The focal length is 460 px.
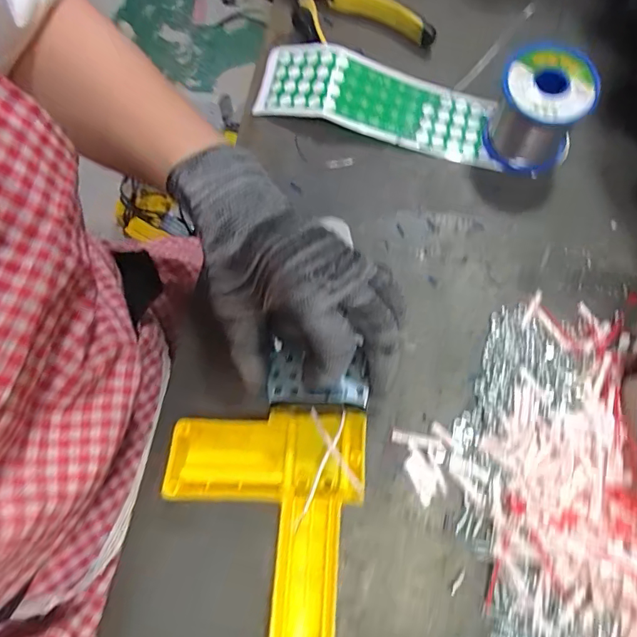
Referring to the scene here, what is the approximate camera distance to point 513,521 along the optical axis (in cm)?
27.2

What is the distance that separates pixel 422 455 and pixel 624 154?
0.933ft

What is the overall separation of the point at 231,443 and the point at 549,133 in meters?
0.328

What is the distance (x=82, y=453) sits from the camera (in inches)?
10.60

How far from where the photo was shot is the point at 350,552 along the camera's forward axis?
11.41 inches

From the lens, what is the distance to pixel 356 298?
25.5cm

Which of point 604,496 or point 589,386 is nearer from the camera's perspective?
point 604,496

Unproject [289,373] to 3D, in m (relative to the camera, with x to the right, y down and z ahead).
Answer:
(-0.016, 0.034, 0.302)

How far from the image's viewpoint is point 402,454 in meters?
0.297

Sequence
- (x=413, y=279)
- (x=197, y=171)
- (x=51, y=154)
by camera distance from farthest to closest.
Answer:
(x=413, y=279)
(x=197, y=171)
(x=51, y=154)

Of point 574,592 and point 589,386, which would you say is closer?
point 574,592

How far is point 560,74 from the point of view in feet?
0.956

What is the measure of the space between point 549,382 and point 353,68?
28.3cm

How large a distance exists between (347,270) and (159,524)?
0.201 metres

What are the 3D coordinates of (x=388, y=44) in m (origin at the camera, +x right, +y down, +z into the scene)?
(0.065, -0.244, 0.390)

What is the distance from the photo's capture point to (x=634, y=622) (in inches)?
9.50

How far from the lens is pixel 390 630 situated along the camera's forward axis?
0.911ft

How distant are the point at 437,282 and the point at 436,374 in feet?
0.221

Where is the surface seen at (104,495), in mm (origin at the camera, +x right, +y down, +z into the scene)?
(-137, 115, 329)

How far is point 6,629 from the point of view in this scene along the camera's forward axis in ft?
1.111

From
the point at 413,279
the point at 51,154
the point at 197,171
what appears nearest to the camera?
the point at 51,154

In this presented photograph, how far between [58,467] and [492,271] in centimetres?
29.2

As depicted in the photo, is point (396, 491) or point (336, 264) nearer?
point (336, 264)
